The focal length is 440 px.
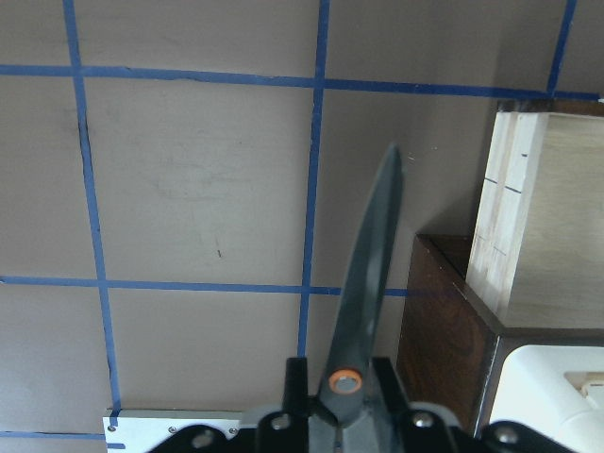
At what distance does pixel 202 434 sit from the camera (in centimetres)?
10.4

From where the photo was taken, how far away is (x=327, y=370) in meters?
0.147

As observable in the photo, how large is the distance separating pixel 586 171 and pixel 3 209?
0.585m

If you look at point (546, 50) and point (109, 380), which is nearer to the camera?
point (546, 50)

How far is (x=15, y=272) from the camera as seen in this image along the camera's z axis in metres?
0.510

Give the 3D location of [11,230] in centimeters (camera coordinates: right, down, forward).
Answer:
(-33.3, 0.6, 49.2)

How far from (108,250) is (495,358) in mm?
418

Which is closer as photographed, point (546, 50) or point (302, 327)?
point (546, 50)

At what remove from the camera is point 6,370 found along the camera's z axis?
55.9cm

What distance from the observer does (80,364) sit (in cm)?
56.0

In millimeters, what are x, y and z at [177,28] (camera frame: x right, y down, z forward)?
(-125, -192, 424)

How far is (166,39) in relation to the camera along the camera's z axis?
0.427 metres

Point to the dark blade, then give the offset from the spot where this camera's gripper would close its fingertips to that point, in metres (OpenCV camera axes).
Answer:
(373,283), offset (0.008, -0.041, -0.028)

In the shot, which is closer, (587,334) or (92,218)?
(587,334)

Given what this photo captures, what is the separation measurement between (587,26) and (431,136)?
18.3 centimetres

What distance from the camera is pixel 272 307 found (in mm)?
538

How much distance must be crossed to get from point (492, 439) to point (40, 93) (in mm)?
497

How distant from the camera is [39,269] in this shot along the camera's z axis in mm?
510
